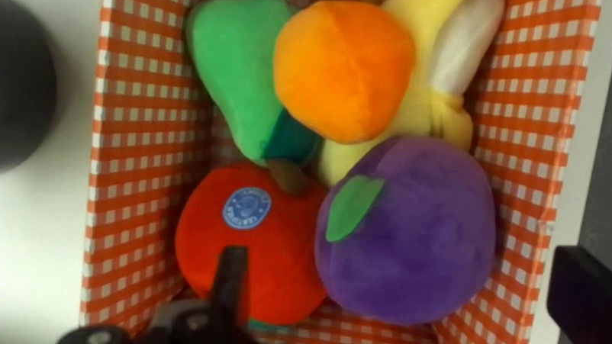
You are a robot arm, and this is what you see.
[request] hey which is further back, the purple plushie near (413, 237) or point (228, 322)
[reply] the purple plushie near (413, 237)
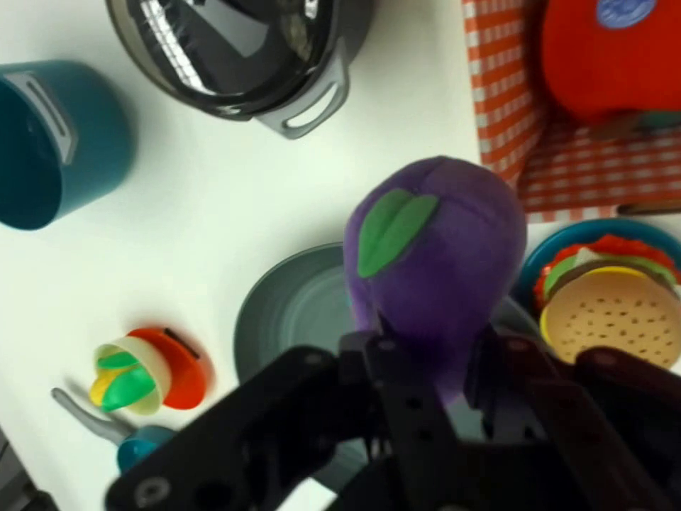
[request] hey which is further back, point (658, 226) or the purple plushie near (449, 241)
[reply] point (658, 226)
